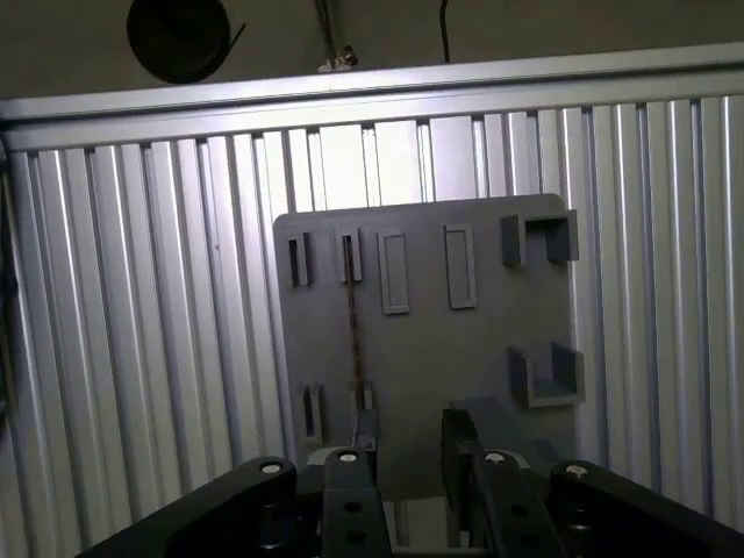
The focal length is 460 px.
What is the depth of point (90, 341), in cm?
33.1
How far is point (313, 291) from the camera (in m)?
0.33
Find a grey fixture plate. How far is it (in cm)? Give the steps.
Position in the image: (463, 301)
Opposite edges: (288, 358), (570, 340)
Apparent size = √((570 - 288)² + (358 - 340)²) = 283 px
Real size ≈ 20.4 cm
Depth = focal length · real size / apparent size = 460 · 20.4 / 283 = 33.2 cm
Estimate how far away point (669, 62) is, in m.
0.33
